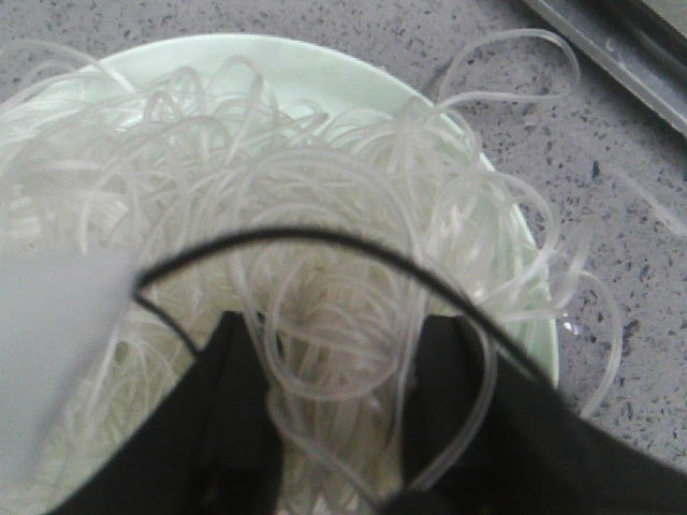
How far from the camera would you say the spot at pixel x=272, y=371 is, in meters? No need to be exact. 0.10 m.
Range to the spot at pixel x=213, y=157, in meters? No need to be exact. 0.14 m.
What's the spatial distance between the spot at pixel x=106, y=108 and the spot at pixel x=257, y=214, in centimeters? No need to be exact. 7 cm.
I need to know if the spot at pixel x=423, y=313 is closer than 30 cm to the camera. Yes.
